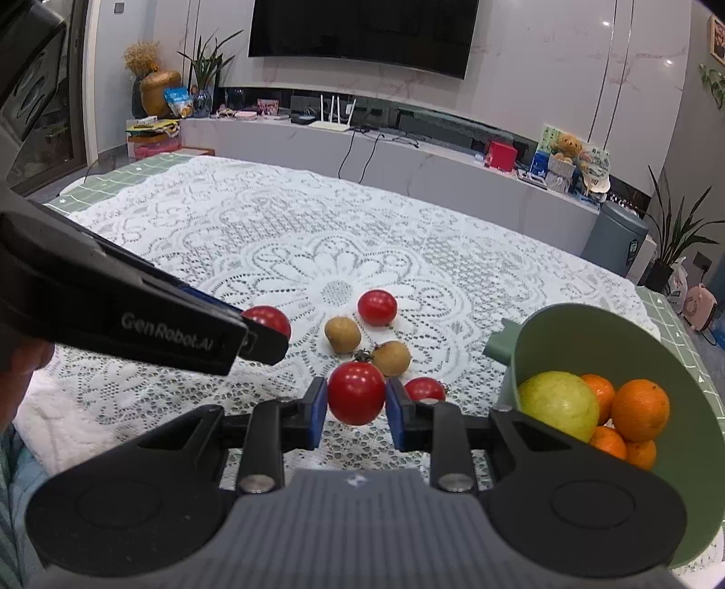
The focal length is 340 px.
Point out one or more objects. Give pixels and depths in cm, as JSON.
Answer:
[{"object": "green bowl", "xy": [589, 317], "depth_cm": 20.9}, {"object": "yellow-green fruit", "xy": [557, 406], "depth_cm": 16.6}]

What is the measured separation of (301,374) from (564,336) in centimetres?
19.1

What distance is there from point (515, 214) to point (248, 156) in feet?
4.72

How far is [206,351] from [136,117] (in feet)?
9.04

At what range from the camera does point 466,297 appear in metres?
0.34

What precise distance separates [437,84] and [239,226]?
154.1 centimetres

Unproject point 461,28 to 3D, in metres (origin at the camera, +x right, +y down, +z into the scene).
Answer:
(0.485, -1.298, 1.142)

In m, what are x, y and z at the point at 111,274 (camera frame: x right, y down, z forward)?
(-0.056, -0.007, 0.063)

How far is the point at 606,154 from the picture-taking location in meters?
1.26

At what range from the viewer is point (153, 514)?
0.04 m

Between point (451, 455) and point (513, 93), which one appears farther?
point (513, 93)

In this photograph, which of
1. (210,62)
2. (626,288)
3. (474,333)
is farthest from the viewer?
(210,62)

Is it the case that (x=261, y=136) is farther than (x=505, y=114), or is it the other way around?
(x=261, y=136)

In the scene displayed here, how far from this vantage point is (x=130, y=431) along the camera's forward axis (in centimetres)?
17.2

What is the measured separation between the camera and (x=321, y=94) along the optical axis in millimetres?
1601

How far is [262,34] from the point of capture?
4.625ft

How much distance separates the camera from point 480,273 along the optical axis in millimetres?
389

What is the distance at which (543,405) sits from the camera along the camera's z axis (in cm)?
17.0
